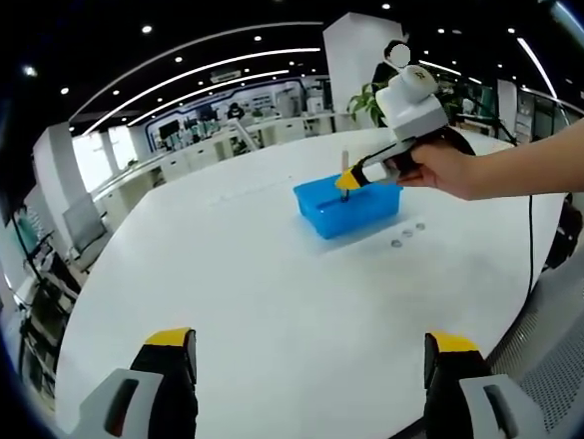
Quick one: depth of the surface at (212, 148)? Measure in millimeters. 2399 mm
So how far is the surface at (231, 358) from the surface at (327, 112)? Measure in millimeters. 3327 mm
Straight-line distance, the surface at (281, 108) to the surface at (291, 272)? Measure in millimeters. 3308 mm
